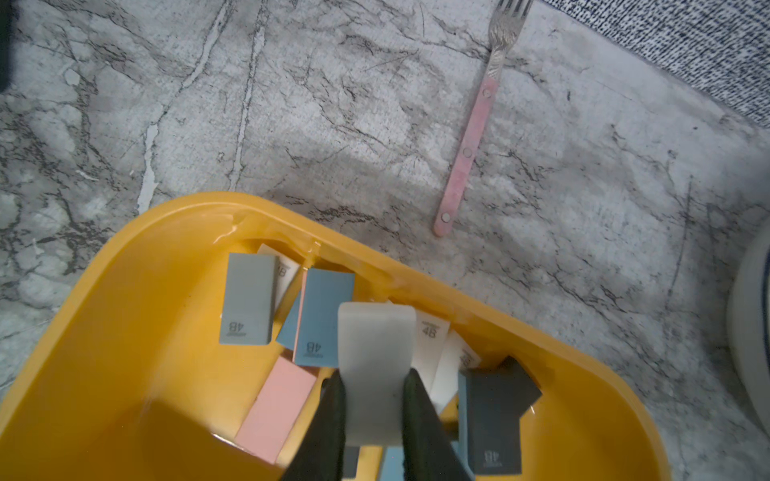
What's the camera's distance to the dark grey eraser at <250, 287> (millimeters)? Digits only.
144
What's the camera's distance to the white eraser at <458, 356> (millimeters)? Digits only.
156
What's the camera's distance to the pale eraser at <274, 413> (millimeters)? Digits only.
145
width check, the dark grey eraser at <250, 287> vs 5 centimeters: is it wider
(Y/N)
N
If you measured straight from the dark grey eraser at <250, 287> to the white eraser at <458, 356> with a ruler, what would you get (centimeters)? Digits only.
12
